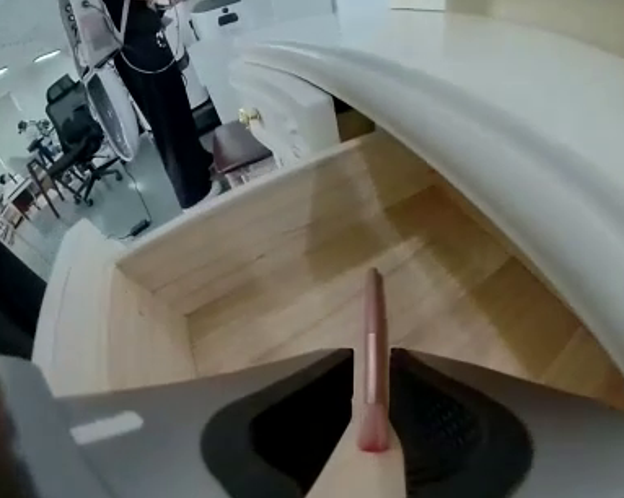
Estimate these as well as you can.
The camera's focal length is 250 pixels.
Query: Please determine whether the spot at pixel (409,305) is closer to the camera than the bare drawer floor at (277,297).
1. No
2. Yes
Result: 2
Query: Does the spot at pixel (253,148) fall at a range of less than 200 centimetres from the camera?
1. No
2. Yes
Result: 2
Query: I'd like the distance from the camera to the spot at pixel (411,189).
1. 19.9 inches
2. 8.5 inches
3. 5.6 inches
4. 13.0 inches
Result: 2
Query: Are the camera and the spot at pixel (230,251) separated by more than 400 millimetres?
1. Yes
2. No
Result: 2
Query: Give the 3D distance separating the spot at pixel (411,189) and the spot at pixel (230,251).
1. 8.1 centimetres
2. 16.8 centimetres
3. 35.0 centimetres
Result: 2
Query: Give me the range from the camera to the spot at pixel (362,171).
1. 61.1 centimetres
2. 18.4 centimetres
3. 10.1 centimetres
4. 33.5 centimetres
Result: 2
